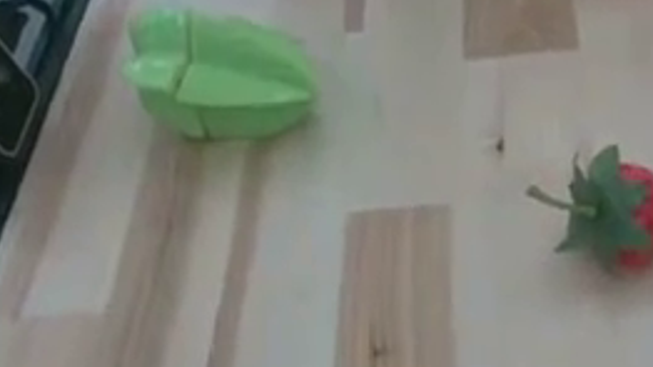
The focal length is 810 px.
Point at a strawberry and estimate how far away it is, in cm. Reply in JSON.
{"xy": [629, 220], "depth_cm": 24.4}
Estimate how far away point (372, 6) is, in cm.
35.8
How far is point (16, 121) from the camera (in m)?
0.328
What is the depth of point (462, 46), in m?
0.334
